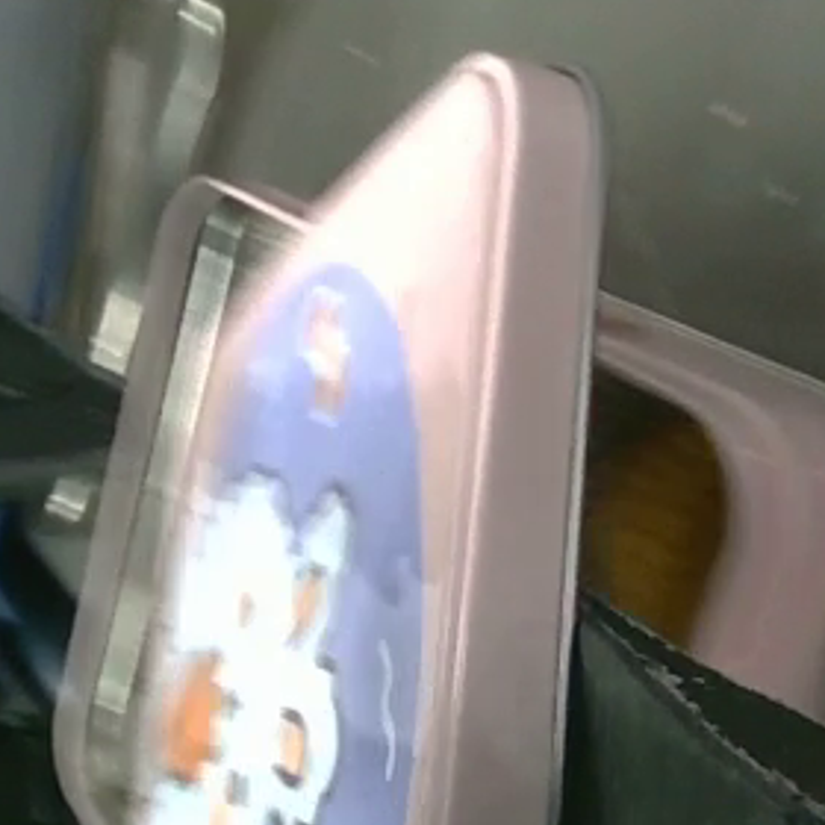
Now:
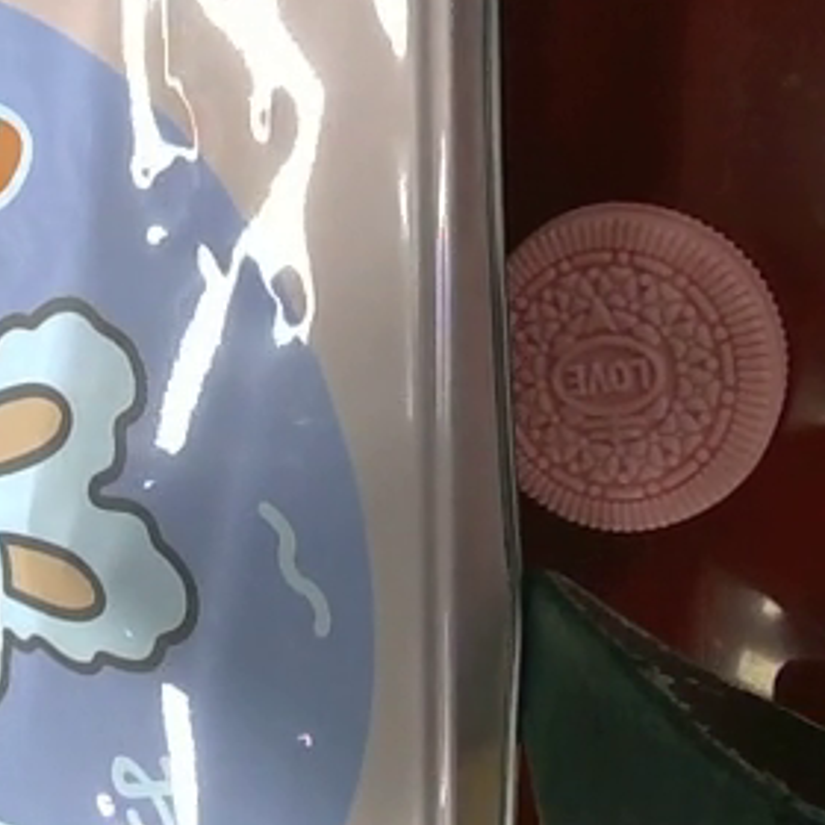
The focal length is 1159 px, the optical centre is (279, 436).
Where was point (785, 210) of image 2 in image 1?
out of view
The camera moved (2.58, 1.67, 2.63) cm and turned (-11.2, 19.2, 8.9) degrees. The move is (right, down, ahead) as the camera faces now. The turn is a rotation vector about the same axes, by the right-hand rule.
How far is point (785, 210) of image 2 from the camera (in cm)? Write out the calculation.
Match in image 1: out of view, so can't triangulate
Estimated depth ≈ 14.6 cm
